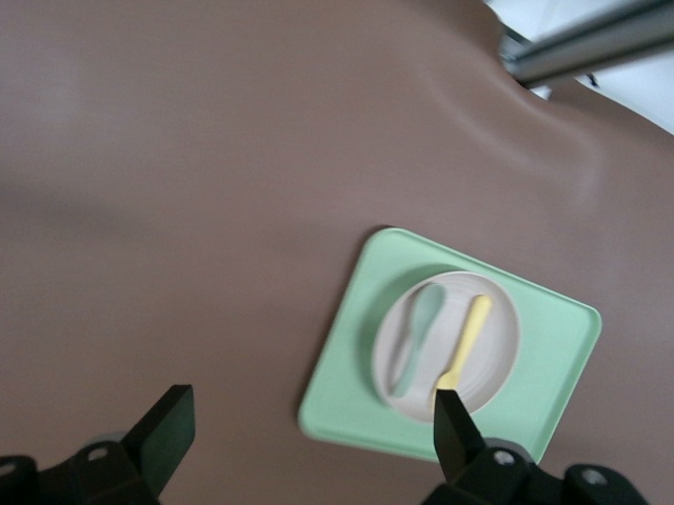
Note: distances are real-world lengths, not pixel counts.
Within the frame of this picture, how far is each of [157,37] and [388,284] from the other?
340mm

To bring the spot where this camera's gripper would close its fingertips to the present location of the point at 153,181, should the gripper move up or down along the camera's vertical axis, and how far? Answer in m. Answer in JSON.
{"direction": "up", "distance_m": 0.136}

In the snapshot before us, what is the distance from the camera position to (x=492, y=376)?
1.736 ft

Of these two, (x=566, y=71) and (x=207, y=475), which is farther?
(x=207, y=475)

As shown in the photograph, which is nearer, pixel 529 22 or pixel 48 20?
pixel 48 20

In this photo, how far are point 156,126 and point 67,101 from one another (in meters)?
0.075

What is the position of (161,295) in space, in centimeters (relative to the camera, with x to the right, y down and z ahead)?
(-18.2, 3.9, 41.5)

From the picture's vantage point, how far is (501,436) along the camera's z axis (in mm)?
565

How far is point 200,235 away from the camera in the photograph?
416mm

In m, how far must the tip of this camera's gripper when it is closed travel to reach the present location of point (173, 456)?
0.055

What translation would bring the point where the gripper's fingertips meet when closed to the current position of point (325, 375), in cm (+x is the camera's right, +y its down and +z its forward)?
(-0.6, 7.5, 31.1)

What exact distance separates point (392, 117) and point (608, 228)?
348 millimetres

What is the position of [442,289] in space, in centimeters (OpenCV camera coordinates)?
(12.0, 3.9, 47.8)

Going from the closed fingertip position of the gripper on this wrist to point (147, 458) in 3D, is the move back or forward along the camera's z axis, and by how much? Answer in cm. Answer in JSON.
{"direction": "back", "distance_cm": 4.8}

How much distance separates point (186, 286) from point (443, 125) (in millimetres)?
334

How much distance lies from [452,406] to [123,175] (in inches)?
14.69

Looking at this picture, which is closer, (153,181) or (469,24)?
(153,181)

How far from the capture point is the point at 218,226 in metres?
0.419

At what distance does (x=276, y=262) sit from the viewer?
44.2 cm

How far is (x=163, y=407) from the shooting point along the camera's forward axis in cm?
12.9

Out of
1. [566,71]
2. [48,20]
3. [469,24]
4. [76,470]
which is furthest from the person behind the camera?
[469,24]

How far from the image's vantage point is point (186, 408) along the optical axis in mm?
144

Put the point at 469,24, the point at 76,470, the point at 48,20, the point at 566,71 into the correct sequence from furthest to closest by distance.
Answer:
the point at 469,24 → the point at 566,71 → the point at 48,20 → the point at 76,470

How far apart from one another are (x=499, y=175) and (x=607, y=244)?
0.203 meters

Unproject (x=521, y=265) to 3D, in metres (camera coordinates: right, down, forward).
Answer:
(0.236, 0.011, 0.528)

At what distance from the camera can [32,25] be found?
1.138 ft

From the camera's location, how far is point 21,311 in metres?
0.383
